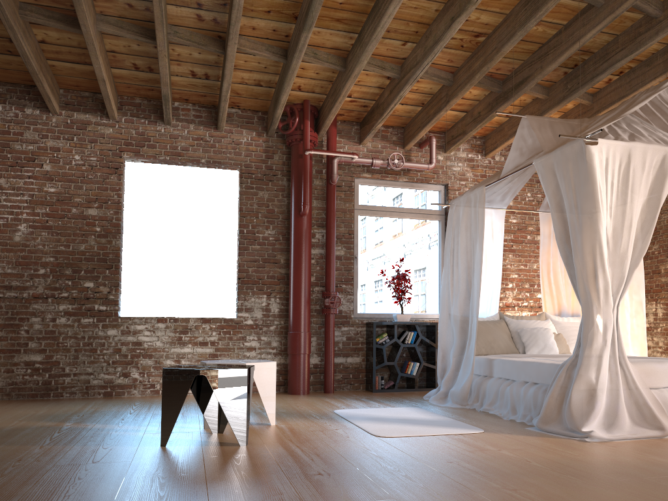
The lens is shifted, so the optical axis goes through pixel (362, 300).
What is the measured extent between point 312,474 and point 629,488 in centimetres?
150

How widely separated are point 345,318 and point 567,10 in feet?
13.1

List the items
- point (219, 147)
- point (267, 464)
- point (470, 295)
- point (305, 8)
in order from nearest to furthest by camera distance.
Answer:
point (267, 464)
point (305, 8)
point (470, 295)
point (219, 147)

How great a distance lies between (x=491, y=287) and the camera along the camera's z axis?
628 cm

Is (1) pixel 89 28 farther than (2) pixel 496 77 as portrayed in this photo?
No

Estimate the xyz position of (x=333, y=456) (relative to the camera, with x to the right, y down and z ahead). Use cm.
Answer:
(-16, 90, 330)

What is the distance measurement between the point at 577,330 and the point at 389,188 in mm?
2941

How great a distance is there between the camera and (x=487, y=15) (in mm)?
5062

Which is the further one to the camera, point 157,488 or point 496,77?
point 496,77

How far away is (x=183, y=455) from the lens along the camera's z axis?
131 inches

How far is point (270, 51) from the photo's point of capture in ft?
18.0

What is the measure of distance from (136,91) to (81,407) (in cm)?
347

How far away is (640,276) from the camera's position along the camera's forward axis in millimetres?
5988

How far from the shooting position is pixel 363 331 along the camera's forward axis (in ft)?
23.5

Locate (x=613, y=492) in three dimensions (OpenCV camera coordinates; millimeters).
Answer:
(1129, 861, 2582)

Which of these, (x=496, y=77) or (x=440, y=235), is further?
(x=440, y=235)

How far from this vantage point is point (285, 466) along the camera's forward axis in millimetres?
3068

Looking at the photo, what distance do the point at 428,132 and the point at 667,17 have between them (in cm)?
322

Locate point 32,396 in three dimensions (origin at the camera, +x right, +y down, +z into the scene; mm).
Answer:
(-3483, 1016, 6087)

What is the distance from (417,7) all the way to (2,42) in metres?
3.87

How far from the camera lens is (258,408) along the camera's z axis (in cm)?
538

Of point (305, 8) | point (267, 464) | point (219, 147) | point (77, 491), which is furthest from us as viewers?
point (219, 147)

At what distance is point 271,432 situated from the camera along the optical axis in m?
4.11
